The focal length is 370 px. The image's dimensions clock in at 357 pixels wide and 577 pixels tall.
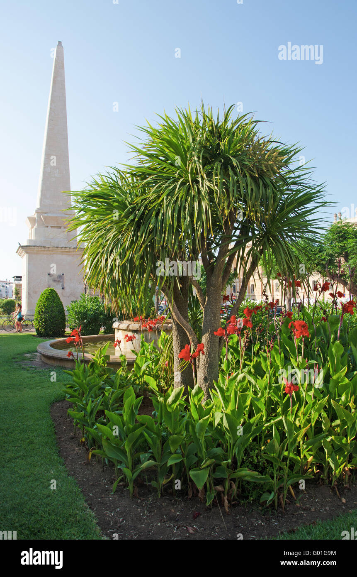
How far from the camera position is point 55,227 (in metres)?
20.0

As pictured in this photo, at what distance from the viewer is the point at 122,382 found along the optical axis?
471cm

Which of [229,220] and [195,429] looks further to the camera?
[229,220]

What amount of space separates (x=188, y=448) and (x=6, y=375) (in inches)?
224

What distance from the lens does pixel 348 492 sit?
3039 millimetres

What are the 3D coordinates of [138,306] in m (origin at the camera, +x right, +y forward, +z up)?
(-0.48, 4.34, -0.21)

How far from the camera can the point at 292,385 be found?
2.83 meters

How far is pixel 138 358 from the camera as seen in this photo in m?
5.01

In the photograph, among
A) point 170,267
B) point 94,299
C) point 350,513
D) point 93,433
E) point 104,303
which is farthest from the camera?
point 94,299

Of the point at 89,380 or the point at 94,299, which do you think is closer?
the point at 89,380

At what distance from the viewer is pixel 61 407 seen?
5.38 m

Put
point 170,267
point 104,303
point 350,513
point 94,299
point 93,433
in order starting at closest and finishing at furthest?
point 350,513 < point 93,433 < point 170,267 < point 104,303 < point 94,299

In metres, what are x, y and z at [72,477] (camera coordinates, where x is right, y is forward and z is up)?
(-0.94, 3.26, -1.69)

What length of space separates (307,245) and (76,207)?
10.0 feet

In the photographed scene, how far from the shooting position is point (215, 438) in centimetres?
301

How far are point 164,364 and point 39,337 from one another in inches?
422

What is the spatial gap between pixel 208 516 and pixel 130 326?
4.99 m

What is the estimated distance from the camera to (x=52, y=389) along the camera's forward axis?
627 cm

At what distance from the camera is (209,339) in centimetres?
421

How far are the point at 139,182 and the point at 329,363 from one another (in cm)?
294

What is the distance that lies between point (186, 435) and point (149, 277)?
1.83 m

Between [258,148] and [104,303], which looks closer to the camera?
[258,148]

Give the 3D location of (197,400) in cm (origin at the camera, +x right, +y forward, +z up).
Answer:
(17, 315, -96)
